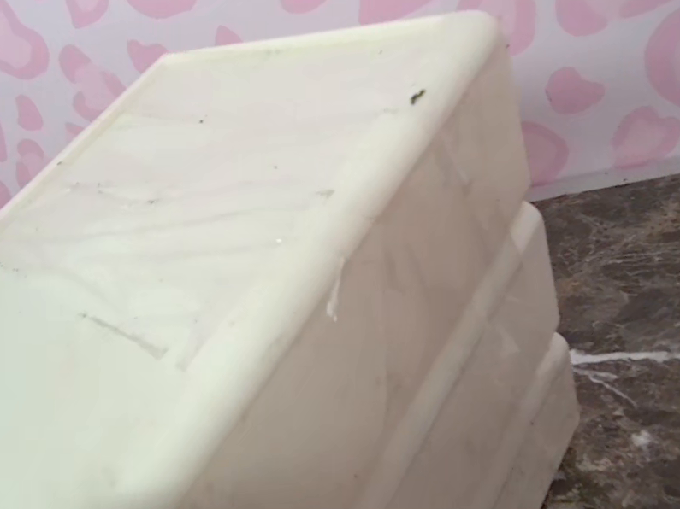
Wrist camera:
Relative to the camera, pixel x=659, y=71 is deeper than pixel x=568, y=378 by 139 millimeters.
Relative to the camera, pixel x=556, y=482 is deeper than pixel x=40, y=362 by 150 millimeters.
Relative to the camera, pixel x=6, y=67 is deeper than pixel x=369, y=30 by 261 millimeters.
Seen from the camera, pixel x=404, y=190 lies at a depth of 171 millimeters.
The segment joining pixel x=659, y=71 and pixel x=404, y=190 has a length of 337 millimeters.
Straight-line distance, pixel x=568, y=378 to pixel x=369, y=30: 176 millimeters.
